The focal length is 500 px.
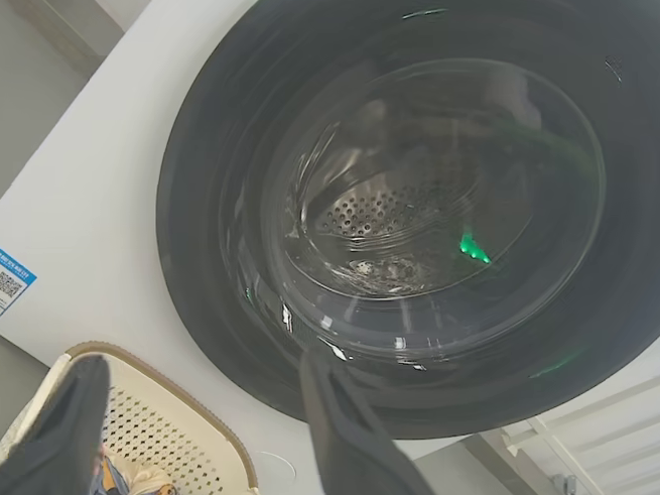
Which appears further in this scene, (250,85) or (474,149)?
(474,149)

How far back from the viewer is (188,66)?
39.0 centimetres

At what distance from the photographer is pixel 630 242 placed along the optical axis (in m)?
0.495

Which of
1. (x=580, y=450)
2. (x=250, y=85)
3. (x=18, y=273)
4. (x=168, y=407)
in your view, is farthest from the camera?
(x=580, y=450)

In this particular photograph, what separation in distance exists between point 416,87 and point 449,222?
0.518 feet

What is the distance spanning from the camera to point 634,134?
1.488 ft

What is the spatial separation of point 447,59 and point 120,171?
0.933ft

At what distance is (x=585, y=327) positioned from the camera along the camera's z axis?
0.531 metres

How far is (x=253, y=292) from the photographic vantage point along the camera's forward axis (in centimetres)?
48.6

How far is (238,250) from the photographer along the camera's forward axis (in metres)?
0.461

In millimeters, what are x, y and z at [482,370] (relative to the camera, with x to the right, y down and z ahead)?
(155, 129, 559)

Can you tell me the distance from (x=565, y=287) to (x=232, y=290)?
31.6 centimetres

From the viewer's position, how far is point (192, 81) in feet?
1.296

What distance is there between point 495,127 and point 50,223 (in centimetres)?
41.7

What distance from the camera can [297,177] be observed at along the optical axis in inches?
18.74

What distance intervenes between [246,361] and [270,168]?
0.677ft

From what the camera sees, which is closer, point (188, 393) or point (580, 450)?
point (188, 393)

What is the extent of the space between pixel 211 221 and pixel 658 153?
36.2cm

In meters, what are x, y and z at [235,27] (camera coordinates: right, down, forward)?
(-0.068, -0.158, 0.362)

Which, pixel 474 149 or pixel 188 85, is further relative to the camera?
pixel 474 149

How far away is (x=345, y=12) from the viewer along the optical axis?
367mm

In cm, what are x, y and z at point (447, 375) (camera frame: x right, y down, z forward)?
(12.2, 13.7, 56.1)

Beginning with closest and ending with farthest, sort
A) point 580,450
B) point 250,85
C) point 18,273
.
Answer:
point 250,85 → point 18,273 → point 580,450
